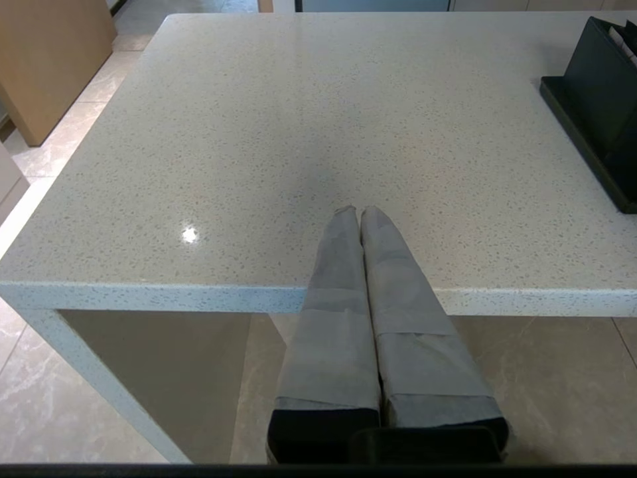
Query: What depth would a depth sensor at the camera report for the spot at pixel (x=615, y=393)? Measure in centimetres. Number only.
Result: 104
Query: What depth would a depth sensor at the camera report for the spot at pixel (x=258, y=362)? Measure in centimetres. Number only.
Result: 112
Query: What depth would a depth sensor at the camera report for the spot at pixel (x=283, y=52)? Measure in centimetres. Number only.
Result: 66
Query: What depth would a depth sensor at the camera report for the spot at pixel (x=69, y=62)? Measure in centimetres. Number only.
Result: 202
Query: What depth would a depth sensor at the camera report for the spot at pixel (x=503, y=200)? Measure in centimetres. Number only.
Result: 43
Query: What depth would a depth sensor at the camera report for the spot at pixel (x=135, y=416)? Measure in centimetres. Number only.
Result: 58
